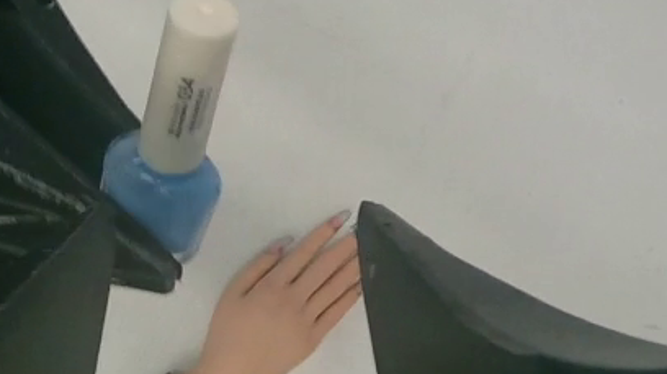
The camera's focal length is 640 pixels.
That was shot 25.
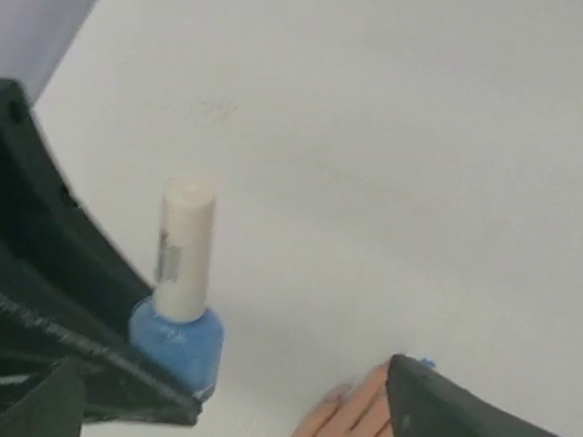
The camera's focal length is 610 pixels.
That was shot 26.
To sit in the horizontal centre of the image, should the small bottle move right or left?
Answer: Right.
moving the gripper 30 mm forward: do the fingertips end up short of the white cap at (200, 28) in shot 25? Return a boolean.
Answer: False
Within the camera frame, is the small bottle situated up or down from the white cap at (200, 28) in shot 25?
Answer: Down.
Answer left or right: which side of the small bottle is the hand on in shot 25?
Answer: Right.
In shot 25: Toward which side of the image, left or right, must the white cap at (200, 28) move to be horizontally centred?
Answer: Right.
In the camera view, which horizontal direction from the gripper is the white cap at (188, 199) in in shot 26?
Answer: Left.
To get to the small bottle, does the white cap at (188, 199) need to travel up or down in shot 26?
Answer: Down.
